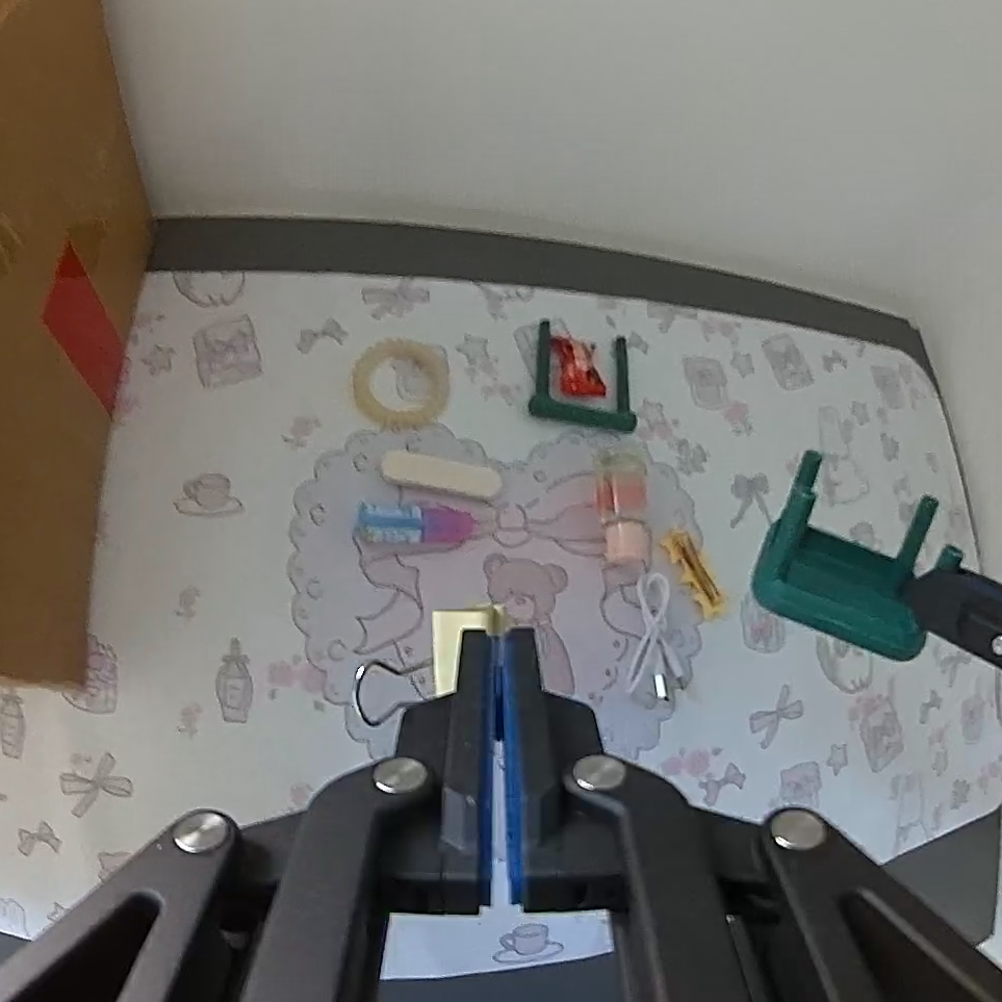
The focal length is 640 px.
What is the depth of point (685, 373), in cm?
38.2
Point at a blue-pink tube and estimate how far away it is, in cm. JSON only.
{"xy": [413, 524], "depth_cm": 31.6}
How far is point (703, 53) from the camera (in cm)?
29.9
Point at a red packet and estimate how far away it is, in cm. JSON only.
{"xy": [579, 368], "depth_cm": 36.3}
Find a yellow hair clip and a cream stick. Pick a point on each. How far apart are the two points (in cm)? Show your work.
Yellow hair clip: pixel (694, 589), depth ≈ 33.6 cm
Cream stick: pixel (440, 470), depth ≈ 32.8 cm
Difference in the image plane ≈ 15.2 cm
Depth difference = 33.6 - 32.8 = 0.8 cm
Distance = sqrt(difference in the image plane^2 + depth difference^2) = sqrt(15.2^2 + 0.8^2) = 15.2 cm
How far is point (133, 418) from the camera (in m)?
0.30
